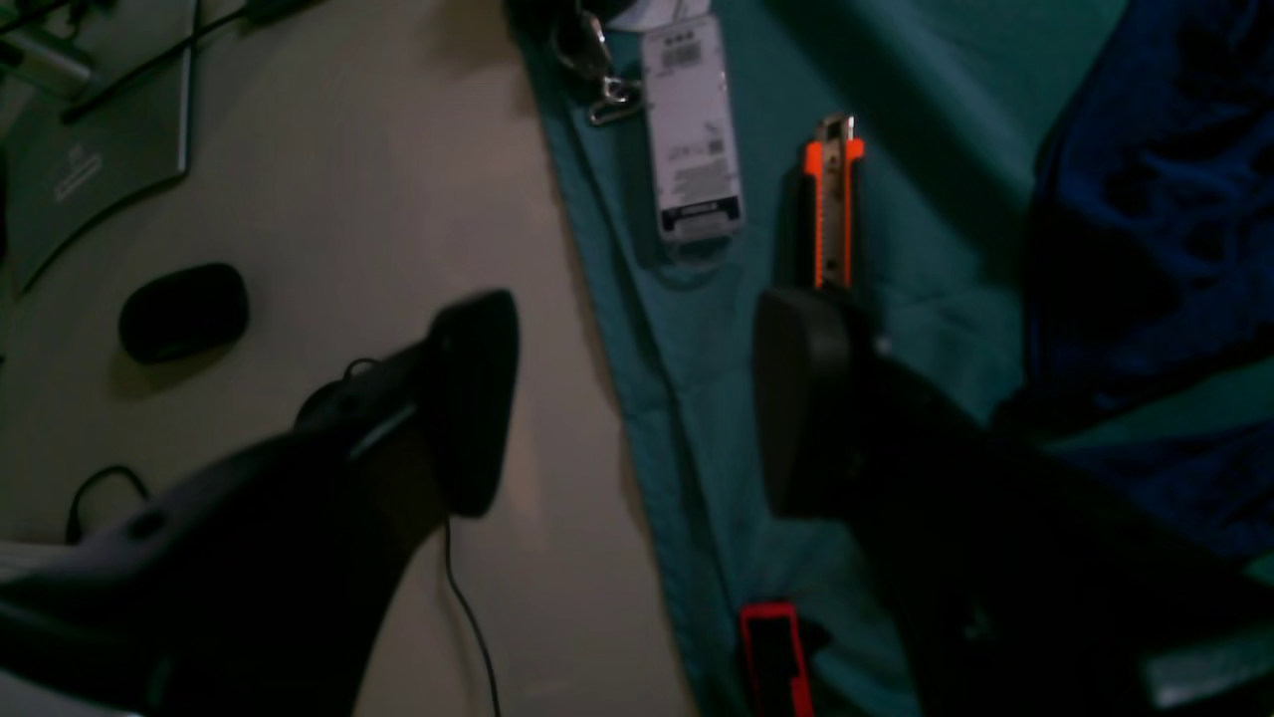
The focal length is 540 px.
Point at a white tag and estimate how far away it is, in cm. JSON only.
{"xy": [692, 130], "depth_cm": 30.8}
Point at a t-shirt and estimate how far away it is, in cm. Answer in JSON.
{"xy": [1155, 219], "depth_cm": 24.5}
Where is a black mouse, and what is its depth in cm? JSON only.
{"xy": [184, 311], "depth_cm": 42.3}
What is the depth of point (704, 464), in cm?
30.4
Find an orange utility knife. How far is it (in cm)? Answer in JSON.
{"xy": [831, 210], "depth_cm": 28.7}
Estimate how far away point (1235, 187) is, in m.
0.24
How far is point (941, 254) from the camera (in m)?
0.28
